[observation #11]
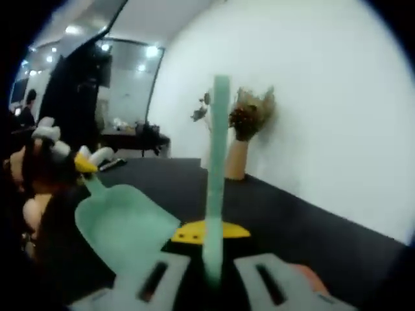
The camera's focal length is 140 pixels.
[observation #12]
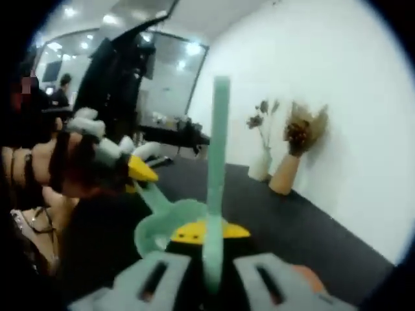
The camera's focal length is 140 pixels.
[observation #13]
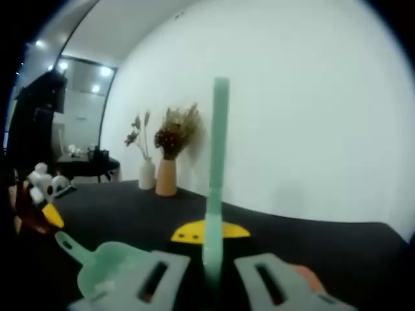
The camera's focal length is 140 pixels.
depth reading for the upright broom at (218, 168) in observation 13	8 centimetres
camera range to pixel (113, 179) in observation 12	16 centimetres
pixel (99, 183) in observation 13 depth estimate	45 centimetres
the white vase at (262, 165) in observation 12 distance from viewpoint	50 centimetres
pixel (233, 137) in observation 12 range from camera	100 centimetres
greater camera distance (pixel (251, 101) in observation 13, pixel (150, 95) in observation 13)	Pixel (150, 95) in observation 13
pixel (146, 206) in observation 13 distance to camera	37 centimetres
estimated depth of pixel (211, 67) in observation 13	56 centimetres
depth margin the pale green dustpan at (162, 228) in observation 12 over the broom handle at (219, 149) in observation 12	8 centimetres
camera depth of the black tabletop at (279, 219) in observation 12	28 centimetres
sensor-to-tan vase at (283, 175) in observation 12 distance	42 centimetres
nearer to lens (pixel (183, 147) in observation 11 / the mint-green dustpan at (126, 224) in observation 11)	The mint-green dustpan at (126, 224) in observation 11
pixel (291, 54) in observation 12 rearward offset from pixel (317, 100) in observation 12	10 centimetres
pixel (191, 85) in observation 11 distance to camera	101 centimetres
